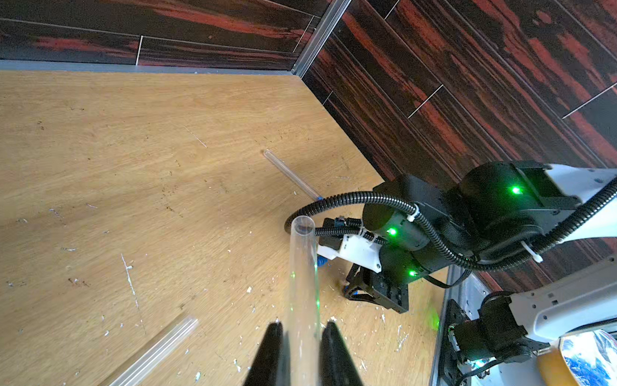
[INFO] range delta the point at (460,118) minus the point at (524,226): 43 cm
[INFO] the point at (133,173) range from camera: 32 cm
[INFO] distance from the point at (460,118) to the point at (525,298): 42 cm
